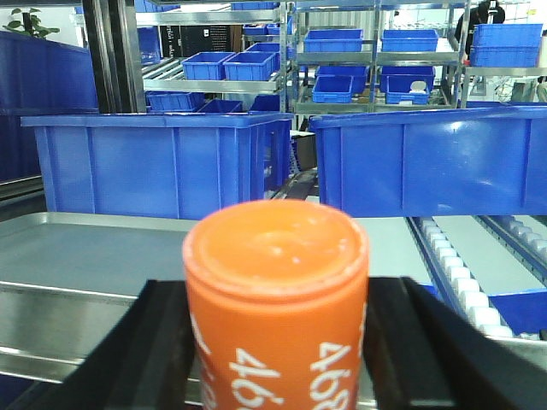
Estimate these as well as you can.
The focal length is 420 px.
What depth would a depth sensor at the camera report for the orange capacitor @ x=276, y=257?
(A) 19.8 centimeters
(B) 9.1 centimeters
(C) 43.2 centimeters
B
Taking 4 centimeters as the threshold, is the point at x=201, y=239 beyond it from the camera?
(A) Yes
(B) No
A
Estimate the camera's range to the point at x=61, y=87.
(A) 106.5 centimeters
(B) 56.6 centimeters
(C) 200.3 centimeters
A
